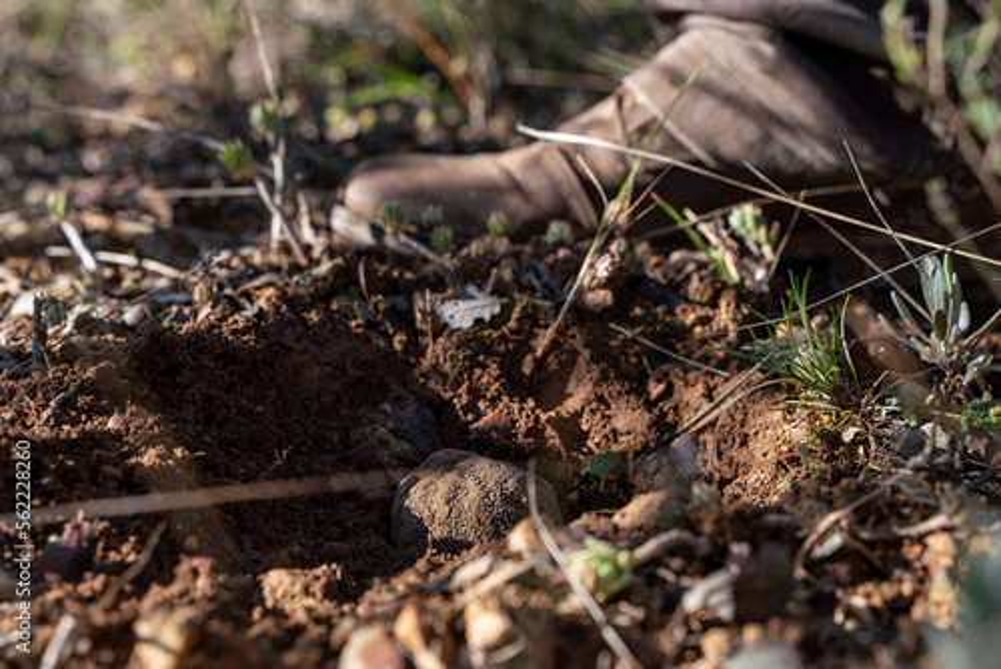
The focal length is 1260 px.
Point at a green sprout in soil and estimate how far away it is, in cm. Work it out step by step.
Location: (813, 359)
Edge pixels: (753, 309), (857, 417)
Size in pixels = sqrt((857 - 753)**2 + (417 - 309)**2) = 150 px
True size ~ 5.5 cm
Depth = focal length * true size / size in pixels = 1260 * 5.5 / 150 = 46.2 cm
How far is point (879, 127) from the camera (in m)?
0.56
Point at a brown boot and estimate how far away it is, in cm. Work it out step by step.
Location: (699, 131)
Edge pixels: (333, 215), (897, 95)
Size in pixels = sqrt((897 - 333)**2 + (215 - 95)**2) = 577 px
True size ~ 26.1 cm
Depth = focal length * true size / size in pixels = 1260 * 26.1 / 577 = 57.0 cm
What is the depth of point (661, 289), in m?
0.54
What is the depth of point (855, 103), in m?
0.56
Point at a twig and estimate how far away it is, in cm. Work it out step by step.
Location: (127, 121)
Edge pixels: (31, 103), (221, 143)
Size in pixels = sqrt((221 - 31)**2 + (143 - 103)**2) = 194 px
True size ~ 8.9 cm
Depth = focal length * true size / size in pixels = 1260 * 8.9 / 194 = 57.8 cm
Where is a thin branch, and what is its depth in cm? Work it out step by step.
Location: (669, 351)
Edge pixels: (609, 325), (729, 377)
Size in pixels = sqrt((729 - 609)**2 + (377 - 325)**2) = 131 px
True size ~ 5.2 cm
Depth = focal length * true size / size in pixels = 1260 * 5.2 / 131 = 50.0 cm
